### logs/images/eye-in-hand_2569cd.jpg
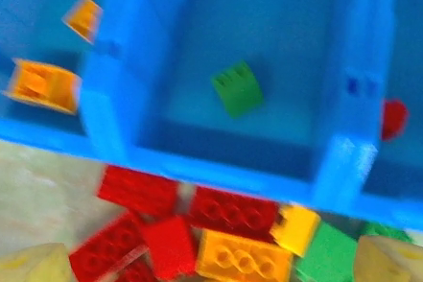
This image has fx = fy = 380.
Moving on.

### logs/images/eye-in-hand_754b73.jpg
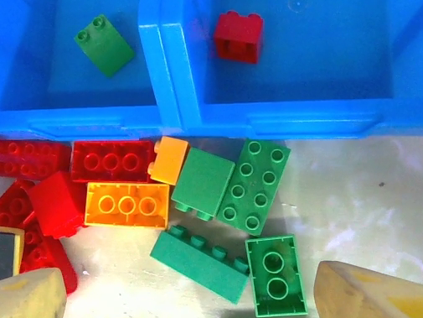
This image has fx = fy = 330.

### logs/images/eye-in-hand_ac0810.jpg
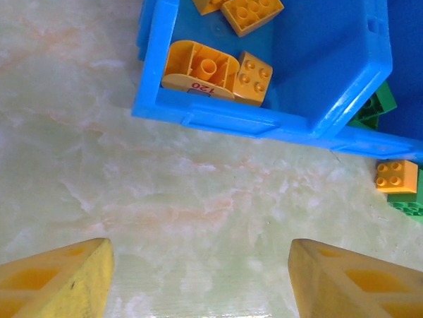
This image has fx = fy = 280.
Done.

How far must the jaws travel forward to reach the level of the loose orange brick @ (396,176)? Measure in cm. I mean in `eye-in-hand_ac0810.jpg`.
17.9 cm
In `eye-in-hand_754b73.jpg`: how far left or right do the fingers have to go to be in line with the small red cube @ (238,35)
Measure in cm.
right by 3.7 cm
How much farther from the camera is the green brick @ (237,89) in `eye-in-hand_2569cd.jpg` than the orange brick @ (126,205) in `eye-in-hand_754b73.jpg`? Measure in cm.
5.7 cm
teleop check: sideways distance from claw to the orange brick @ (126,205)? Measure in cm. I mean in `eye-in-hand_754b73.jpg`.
left by 4.3 cm
